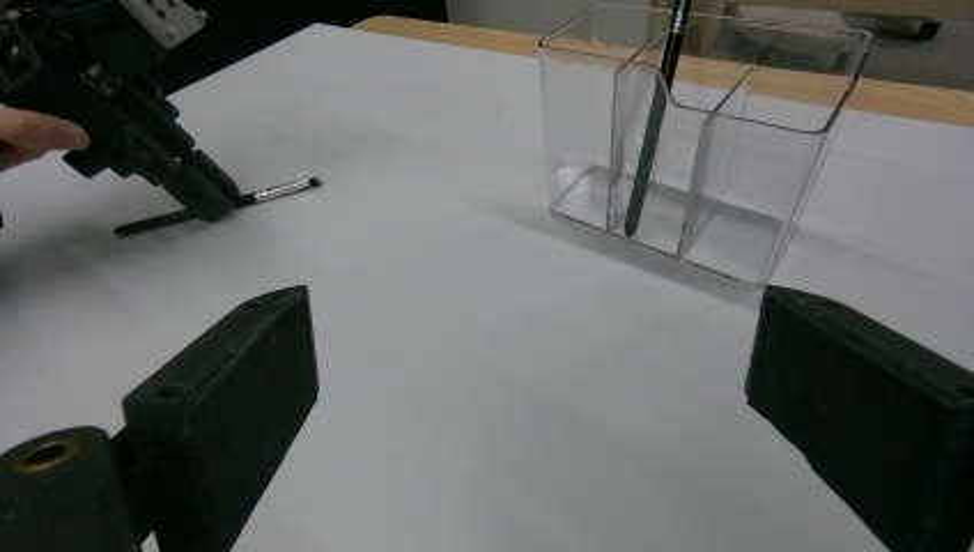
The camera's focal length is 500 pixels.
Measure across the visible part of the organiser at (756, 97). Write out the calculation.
Real size ≈ 12.7 cm
Opposite edges: (542, 65), (822, 163)
Size in pixels = √((822 − 542)² + (163 − 65)²) = 297 px
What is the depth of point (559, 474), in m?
0.192
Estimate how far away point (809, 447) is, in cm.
8.3
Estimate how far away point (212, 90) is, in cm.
52.0
